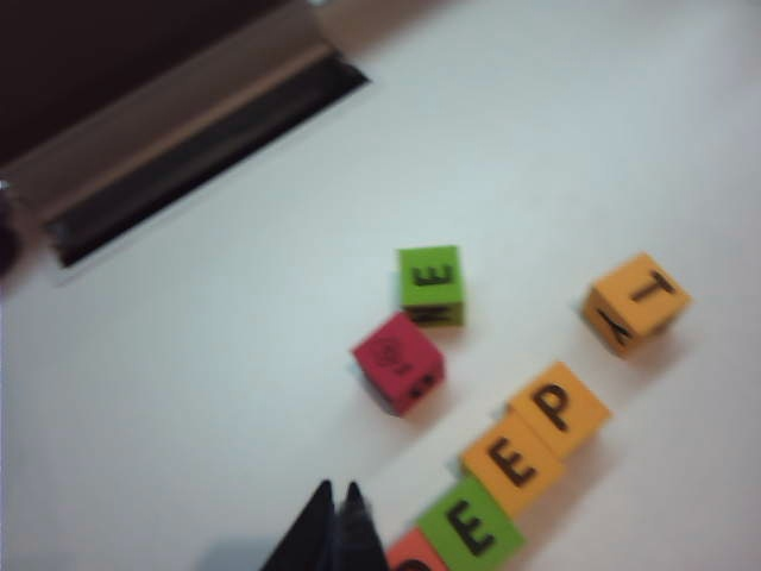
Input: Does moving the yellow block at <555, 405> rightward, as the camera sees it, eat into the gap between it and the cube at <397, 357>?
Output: no
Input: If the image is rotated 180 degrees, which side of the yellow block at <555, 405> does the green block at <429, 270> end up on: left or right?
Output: right
